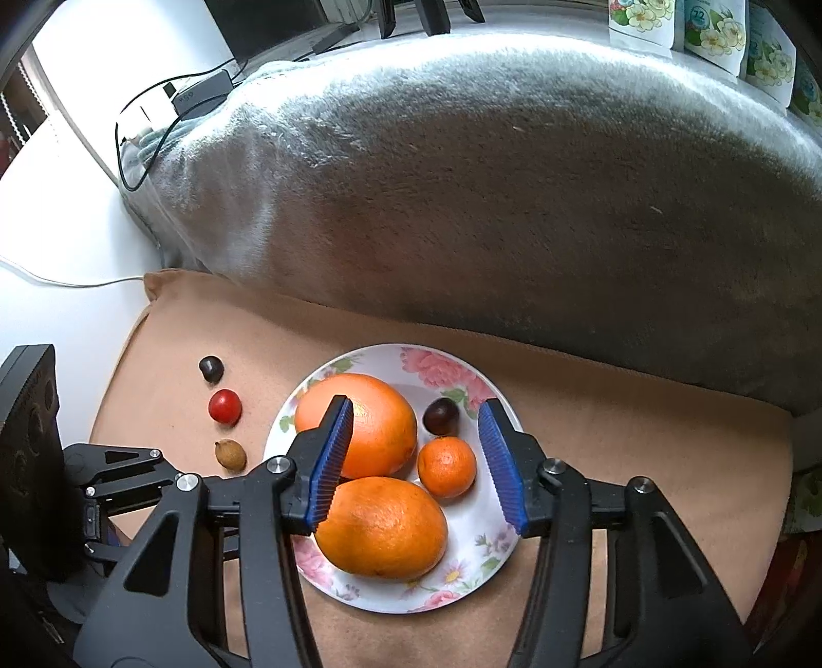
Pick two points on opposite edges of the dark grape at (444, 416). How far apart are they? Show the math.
Physical size: about 2.3 cm
Endpoints: (422, 416), (460, 416)
Apparent size = 460 - 422 = 38 px
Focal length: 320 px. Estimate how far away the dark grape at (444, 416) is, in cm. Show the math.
Distance = focal length * physical size / apparent size = 320 * 2.3 / 38 = 19.4 cm
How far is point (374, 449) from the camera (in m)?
0.158
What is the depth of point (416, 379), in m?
0.210
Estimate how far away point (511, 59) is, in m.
0.071
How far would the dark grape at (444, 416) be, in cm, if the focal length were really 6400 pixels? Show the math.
Distance = focal length * physical size / apparent size = 6400 * 2.3 / 38 = 387.4 cm
